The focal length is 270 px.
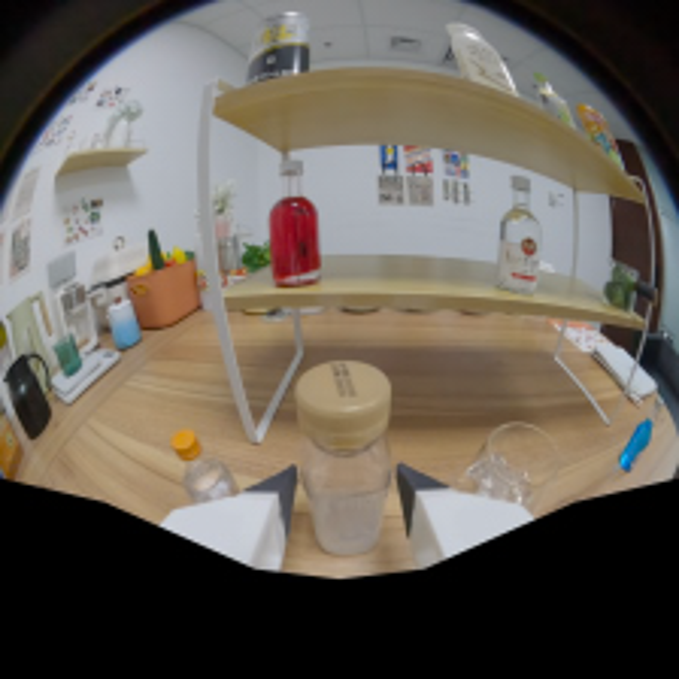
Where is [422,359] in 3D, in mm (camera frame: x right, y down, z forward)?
(131, 28, 404)

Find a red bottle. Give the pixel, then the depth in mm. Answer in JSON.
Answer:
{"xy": [295, 231], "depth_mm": 176}

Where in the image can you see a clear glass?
(510,459)

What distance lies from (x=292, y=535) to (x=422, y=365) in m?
0.299

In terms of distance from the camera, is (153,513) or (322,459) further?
(153,513)

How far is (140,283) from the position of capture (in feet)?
1.674

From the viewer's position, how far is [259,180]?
174.1 centimetres

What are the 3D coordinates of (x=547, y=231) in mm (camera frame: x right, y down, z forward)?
(1779, -941, 1576)

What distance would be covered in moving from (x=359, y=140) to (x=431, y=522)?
36.3 centimetres

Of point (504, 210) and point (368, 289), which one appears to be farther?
point (504, 210)

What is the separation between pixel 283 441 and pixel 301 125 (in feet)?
1.084

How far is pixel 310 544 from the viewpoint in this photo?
15.6 cm

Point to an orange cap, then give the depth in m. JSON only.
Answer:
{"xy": [186, 441], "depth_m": 0.133}

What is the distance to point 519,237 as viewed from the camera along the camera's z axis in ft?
0.506

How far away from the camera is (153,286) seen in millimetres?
516

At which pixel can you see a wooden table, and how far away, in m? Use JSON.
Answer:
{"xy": [456, 398], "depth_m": 0.310}

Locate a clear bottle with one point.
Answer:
(519,240)

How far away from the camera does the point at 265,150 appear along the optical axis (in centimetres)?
162.0

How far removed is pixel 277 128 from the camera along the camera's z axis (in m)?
0.197

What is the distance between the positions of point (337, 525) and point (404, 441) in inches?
6.10

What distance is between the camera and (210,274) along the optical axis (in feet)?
0.578

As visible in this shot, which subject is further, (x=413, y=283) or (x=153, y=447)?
(x=153, y=447)

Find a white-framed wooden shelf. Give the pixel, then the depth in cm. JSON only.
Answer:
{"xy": [410, 280], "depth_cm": 20.3}
